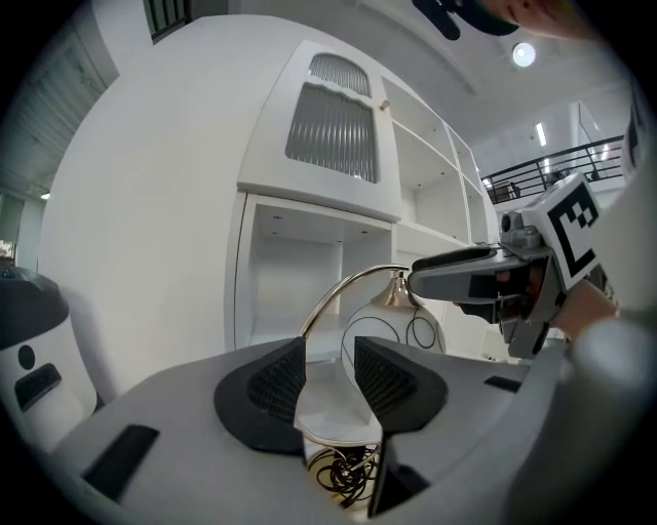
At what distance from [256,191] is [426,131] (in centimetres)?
88.9

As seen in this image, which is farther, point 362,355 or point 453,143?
point 453,143

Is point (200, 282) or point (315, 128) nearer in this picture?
point (315, 128)

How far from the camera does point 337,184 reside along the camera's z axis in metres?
0.239

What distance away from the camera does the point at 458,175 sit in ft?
1.511

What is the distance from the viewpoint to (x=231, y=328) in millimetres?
185

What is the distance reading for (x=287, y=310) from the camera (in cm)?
44.5

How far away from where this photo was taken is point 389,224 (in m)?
0.298

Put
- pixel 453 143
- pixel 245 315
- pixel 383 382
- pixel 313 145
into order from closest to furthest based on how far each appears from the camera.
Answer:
pixel 383 382, pixel 245 315, pixel 313 145, pixel 453 143

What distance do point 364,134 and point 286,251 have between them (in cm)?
36.3

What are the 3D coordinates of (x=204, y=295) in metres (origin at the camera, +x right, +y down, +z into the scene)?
(-0.349, 0.095, 0.361)

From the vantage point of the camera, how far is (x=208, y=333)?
35.6 cm

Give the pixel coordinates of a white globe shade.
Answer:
(398, 326)

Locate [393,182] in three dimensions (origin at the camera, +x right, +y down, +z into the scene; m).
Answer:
(0.133, -0.166, 0.285)

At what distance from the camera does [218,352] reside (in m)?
0.359

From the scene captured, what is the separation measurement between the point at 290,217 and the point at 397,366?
0.265 m

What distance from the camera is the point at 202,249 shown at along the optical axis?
0.366m

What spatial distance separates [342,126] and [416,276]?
1.041 feet
